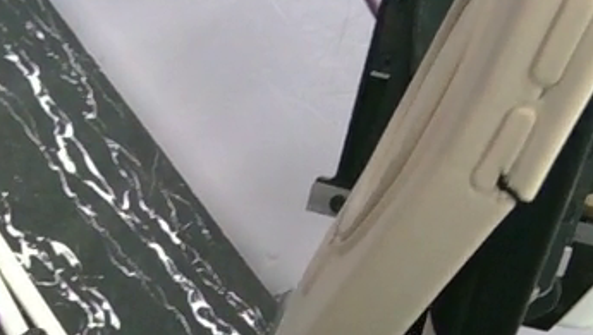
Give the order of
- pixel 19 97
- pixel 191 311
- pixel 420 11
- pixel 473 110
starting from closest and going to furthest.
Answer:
pixel 473 110, pixel 420 11, pixel 19 97, pixel 191 311

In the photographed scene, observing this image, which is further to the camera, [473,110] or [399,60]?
[399,60]

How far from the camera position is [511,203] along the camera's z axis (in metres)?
0.097

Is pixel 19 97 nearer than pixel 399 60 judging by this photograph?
No

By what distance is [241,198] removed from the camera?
2.468 feet

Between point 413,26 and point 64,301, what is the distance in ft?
1.152

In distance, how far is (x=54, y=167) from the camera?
0.552 m

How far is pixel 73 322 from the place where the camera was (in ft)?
1.572

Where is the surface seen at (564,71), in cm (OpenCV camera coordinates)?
(3.1, -1.1, 9.3)

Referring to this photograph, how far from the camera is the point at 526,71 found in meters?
0.093

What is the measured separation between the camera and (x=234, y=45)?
2.328ft

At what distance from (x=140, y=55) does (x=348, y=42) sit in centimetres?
19.8

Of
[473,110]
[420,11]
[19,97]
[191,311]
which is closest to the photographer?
[473,110]

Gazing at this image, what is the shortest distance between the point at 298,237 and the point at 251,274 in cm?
6.4

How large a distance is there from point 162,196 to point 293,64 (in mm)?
172

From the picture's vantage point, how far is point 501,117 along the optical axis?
9.3cm

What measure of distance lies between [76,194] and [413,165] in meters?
0.493

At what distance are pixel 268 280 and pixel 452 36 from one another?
0.682 meters

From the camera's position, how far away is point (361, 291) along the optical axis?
0.106 meters

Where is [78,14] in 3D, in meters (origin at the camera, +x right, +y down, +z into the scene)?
(-0.205, -0.143, 0.696)

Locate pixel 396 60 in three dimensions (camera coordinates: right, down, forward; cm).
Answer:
(2.7, -3.0, 22.2)

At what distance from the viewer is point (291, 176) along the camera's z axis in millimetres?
743
